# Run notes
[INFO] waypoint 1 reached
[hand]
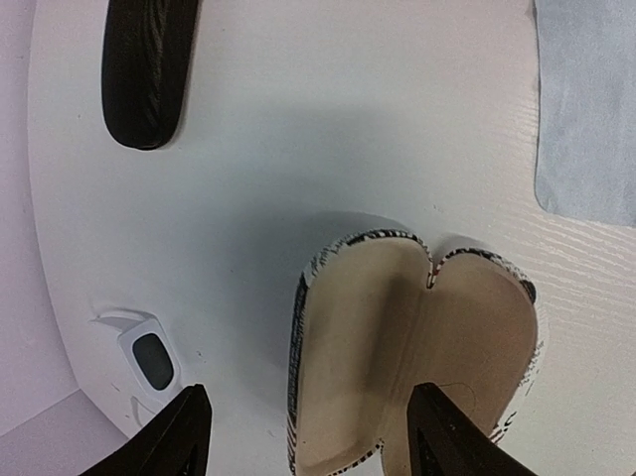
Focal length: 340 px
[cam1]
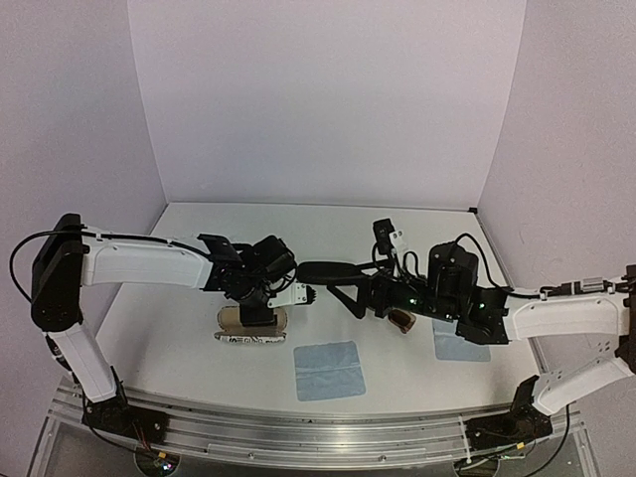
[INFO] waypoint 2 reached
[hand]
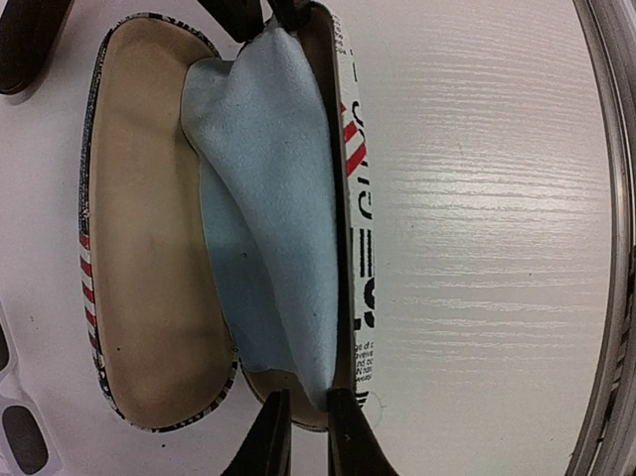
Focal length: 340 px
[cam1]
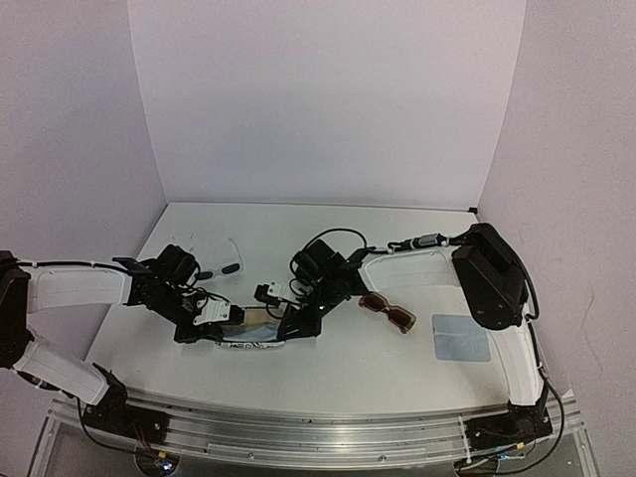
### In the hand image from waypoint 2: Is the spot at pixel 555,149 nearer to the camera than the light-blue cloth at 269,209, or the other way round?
the light-blue cloth at 269,209

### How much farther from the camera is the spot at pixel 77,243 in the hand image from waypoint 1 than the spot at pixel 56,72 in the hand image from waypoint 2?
0.146 meters

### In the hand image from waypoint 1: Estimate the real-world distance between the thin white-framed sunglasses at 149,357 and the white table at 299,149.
about 0.212 meters

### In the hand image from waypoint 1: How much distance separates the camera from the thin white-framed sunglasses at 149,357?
about 0.249 meters

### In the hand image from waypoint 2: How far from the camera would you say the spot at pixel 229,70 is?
about 0.123 meters

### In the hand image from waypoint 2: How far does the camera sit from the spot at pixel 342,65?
about 0.098 meters

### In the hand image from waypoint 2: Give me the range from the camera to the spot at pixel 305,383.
about 0.096 meters

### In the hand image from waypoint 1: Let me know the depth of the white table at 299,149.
about 0.162 meters

